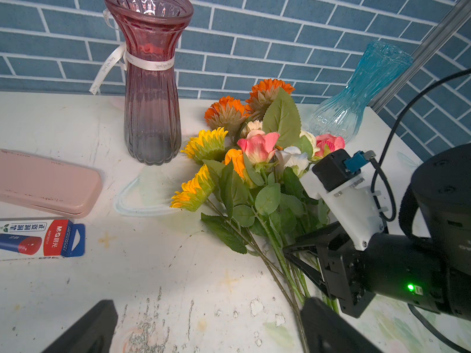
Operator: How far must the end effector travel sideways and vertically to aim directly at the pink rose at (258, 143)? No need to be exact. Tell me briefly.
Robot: 8cm to the right and 0cm up.
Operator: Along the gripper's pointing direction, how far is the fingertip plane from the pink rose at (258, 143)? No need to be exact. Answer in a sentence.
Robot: That'd be 25cm.
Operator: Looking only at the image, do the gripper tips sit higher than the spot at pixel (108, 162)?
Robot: No.
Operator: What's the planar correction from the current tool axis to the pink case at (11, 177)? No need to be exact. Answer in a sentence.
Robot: Move 28cm to the left and 2cm down.
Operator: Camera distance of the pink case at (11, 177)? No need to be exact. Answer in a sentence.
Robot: It's roughly 28cm from the lens.
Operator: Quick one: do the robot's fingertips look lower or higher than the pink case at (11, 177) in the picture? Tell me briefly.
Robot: The robot's fingertips are lower in the picture.
